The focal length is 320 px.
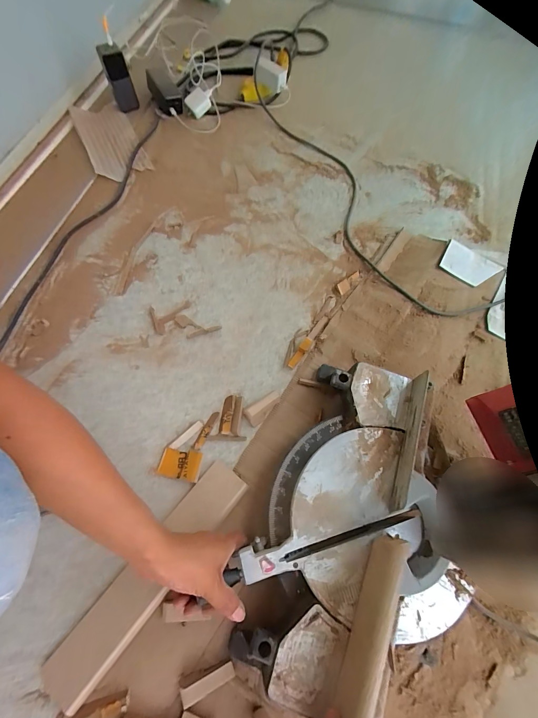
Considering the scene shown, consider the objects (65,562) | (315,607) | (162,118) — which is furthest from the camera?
(162,118)

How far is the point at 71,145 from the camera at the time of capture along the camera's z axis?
82.6cm

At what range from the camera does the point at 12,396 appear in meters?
0.293

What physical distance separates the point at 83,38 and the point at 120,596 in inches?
45.29

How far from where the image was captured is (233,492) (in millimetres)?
505

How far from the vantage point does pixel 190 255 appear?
2.320 feet

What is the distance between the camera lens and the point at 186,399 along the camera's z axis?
1.886 ft

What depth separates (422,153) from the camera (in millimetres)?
1081

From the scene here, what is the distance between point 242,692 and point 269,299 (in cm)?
61.5

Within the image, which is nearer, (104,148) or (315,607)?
(315,607)

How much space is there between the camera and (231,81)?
3.118 ft

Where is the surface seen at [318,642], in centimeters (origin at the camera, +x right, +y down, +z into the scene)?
(6.0, 34.1, 38.0)

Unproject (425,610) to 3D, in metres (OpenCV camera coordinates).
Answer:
(0.196, 0.315, 0.395)

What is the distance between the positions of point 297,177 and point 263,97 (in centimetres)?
29.2

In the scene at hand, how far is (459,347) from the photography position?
2.012ft

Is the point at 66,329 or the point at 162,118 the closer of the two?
the point at 66,329

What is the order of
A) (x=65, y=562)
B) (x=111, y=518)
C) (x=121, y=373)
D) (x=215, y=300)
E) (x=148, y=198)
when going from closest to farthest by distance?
(x=111, y=518) → (x=65, y=562) → (x=121, y=373) → (x=215, y=300) → (x=148, y=198)

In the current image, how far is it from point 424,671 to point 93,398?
65.4 cm

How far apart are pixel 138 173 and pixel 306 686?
3.335ft

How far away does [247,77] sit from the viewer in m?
0.872

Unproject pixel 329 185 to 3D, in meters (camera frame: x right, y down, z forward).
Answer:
(0.149, -0.425, 0.774)

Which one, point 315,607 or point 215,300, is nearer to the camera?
point 315,607

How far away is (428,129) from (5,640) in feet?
5.100
